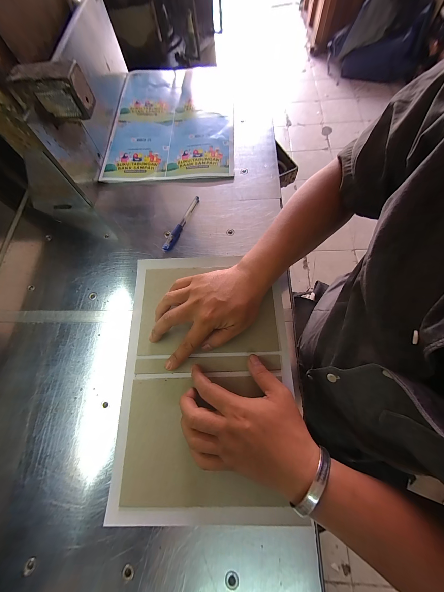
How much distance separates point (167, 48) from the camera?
4.801ft

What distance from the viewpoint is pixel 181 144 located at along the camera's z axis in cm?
53.8

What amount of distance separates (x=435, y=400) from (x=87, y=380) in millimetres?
446

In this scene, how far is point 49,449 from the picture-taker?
327 mm

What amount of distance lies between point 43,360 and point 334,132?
2029mm

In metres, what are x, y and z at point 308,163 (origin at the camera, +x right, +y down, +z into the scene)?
(0.572, -0.876, 1.419)

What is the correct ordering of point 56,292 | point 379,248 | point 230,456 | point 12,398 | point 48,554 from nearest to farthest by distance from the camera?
1. point 379,248
2. point 230,456
3. point 48,554
4. point 12,398
5. point 56,292

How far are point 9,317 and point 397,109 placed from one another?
65.4 cm

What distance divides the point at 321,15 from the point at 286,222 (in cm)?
247.6

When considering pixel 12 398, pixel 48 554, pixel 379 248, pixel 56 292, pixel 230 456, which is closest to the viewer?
pixel 379 248

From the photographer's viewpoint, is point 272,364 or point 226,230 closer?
point 272,364

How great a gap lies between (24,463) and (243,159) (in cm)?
70.1

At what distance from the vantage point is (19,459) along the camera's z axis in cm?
32.5

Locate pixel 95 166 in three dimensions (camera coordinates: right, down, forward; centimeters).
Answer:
(-29.3, -30.1, 49.8)

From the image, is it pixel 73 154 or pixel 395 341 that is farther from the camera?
pixel 73 154

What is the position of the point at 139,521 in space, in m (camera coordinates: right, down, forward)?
(-0.095, 0.262, 0.250)

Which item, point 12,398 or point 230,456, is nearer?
point 230,456

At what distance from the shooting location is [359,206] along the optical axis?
0.939 feet

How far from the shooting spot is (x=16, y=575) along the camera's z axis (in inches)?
10.85

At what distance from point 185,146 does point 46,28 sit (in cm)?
30.6

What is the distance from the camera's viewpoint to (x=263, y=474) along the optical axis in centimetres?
23.1

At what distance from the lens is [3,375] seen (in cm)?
37.0

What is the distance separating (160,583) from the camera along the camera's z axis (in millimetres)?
274
